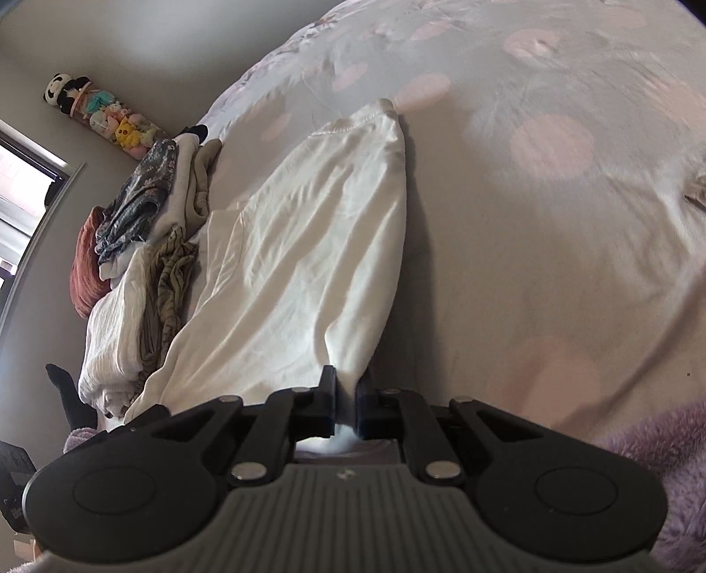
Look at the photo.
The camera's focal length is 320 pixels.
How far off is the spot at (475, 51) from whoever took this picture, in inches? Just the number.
11.2
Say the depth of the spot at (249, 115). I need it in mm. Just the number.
633
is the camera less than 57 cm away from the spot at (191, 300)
Yes.
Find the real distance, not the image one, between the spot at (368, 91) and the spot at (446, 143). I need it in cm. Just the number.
18.8
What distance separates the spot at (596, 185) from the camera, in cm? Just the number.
16.3
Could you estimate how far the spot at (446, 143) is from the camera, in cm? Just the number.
25.8
